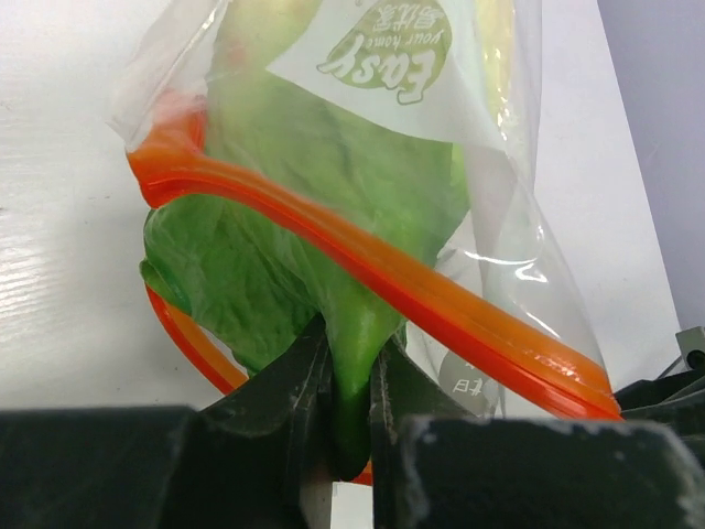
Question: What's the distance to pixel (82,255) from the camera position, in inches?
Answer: 9.3 in

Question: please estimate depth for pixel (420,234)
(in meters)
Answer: 0.112 m

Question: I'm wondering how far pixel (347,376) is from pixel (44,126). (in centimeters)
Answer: 22.2 cm

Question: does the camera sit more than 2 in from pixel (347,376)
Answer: yes

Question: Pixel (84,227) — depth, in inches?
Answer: 9.5 in

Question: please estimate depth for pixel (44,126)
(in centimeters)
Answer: 23.7 cm

